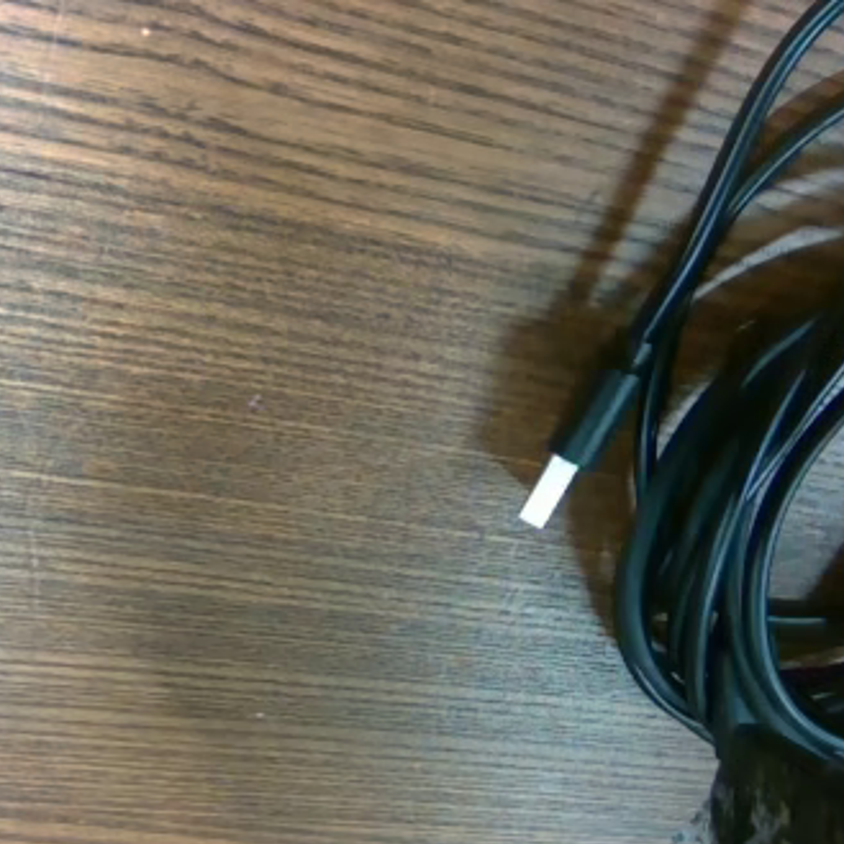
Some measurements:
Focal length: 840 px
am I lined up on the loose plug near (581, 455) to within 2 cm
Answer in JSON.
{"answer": false}
